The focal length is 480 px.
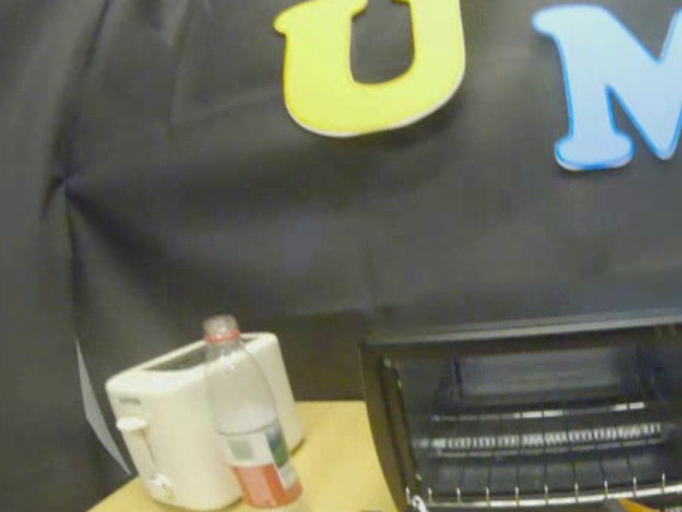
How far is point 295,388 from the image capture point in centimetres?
79.7

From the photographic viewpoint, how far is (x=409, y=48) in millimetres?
709

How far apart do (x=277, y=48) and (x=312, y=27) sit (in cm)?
7.4

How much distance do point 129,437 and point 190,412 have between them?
0.092 m

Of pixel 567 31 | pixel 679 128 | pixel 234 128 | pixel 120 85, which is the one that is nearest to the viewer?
pixel 679 128

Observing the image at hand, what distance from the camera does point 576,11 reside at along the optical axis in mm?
602

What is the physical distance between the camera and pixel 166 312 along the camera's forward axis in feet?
2.863

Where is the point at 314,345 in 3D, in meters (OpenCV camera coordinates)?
(-0.048, 0.165, 0.774)

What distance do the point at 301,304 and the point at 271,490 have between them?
1.317 ft

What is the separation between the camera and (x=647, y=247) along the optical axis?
1.852 feet

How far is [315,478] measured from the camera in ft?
1.692

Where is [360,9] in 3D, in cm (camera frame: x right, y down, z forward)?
(0.0, -49.1, 73.5)

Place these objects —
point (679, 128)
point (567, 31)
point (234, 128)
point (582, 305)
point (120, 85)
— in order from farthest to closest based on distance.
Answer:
point (120, 85)
point (234, 128)
point (567, 31)
point (679, 128)
point (582, 305)

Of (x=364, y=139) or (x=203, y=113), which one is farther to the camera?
(x=203, y=113)

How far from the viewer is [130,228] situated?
87.4 cm

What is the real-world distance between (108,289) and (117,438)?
387 mm

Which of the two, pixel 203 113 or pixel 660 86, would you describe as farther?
pixel 203 113

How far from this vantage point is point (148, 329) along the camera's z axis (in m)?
0.892

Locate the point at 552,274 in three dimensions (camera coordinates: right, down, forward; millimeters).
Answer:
(299, 27, 624)

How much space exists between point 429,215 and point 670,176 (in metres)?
0.365

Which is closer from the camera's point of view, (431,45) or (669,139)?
(669,139)

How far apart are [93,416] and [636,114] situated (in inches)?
46.68

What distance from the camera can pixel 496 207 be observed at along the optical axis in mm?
653
